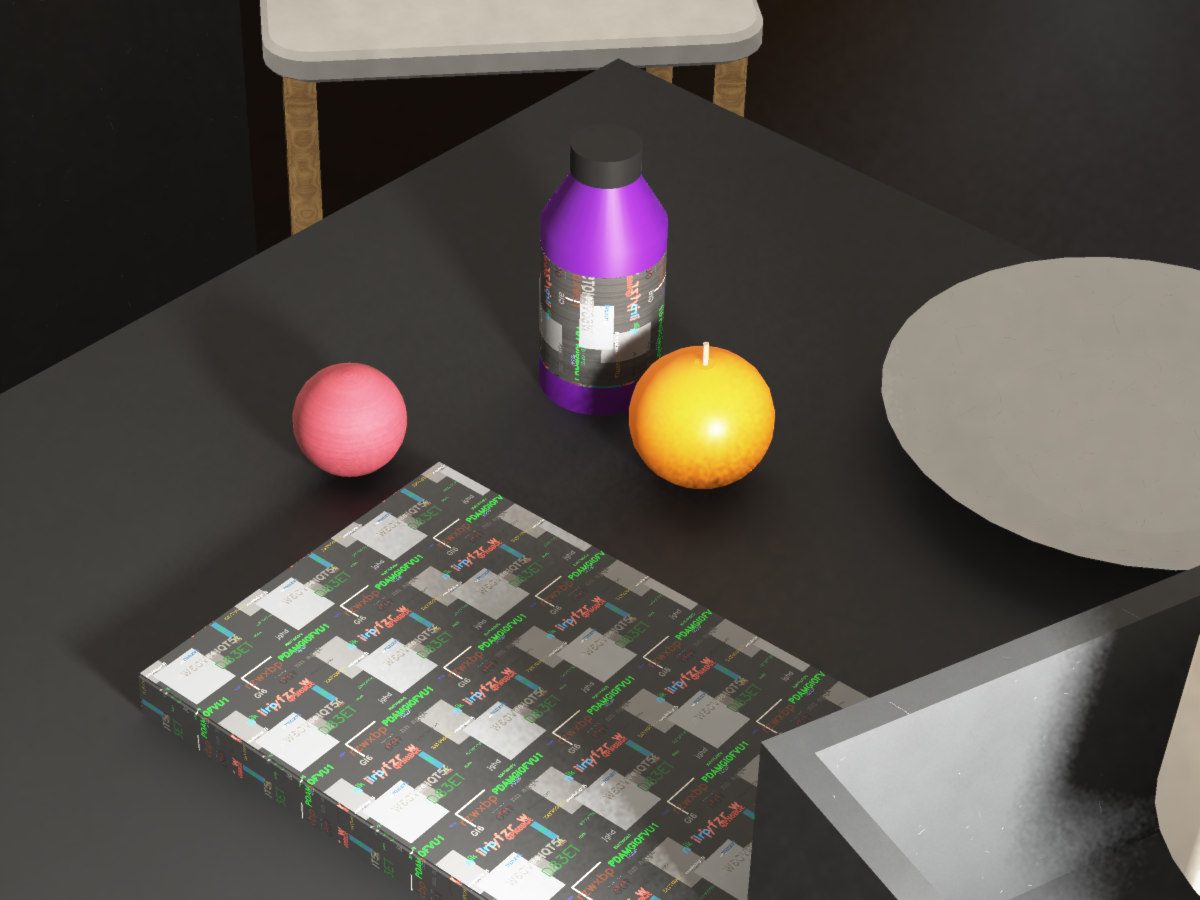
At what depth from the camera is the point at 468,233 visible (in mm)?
1245

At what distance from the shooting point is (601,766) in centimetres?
94.1

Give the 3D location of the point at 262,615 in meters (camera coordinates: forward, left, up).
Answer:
(1.000, 0.129, -0.063)

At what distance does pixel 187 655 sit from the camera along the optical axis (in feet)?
3.220

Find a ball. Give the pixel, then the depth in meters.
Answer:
(349,419), 1.067 meters

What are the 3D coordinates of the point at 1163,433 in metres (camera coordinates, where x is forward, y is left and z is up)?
(1.129, -0.244, 0.007)

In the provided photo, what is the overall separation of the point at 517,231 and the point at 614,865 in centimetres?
42.6

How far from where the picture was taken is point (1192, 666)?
812 millimetres

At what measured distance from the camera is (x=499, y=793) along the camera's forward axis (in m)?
0.929

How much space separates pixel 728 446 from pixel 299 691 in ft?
0.692

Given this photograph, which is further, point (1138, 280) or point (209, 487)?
point (1138, 280)

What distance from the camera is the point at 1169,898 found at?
36.23 inches

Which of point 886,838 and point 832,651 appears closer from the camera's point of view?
point 886,838

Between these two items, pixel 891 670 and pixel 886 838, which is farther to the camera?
pixel 891 670

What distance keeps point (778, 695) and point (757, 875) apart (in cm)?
13.8

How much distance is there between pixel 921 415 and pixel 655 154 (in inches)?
10.13

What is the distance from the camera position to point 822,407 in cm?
114.4

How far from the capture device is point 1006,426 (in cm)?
113.0
